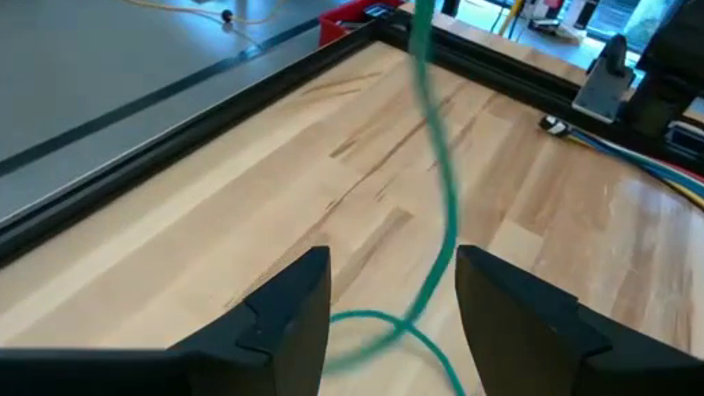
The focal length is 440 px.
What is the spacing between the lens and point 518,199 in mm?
443

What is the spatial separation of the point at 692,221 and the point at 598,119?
0.152 metres

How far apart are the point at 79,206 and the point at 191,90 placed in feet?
5.634

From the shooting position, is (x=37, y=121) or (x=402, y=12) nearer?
(x=402, y=12)

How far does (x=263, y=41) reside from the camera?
2.331m

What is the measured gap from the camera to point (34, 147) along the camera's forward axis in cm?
151.8

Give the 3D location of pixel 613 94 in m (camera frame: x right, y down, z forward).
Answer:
(0.344, -0.136, 0.581)

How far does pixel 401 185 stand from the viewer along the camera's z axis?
429 mm

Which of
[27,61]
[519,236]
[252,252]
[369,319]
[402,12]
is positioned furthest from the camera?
[27,61]

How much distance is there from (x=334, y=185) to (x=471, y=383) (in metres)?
0.203

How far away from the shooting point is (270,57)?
2216mm

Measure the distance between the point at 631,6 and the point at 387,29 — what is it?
9.835 ft

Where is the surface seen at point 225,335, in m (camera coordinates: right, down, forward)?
(-0.018, 0.020, 0.062)

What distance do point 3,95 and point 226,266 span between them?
75.35 inches

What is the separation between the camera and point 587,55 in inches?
110.18

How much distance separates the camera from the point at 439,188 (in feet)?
1.430

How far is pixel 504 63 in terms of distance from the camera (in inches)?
24.17

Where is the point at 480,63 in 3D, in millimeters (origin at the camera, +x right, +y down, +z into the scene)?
(177, -187, 610)

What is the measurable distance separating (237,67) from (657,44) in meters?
1.919

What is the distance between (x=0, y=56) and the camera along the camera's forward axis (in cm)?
186.5

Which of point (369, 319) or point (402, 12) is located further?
point (402, 12)

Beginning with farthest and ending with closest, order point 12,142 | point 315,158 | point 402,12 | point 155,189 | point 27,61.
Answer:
point 27,61, point 12,142, point 402,12, point 315,158, point 155,189

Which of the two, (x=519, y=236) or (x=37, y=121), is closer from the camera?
(x=519, y=236)
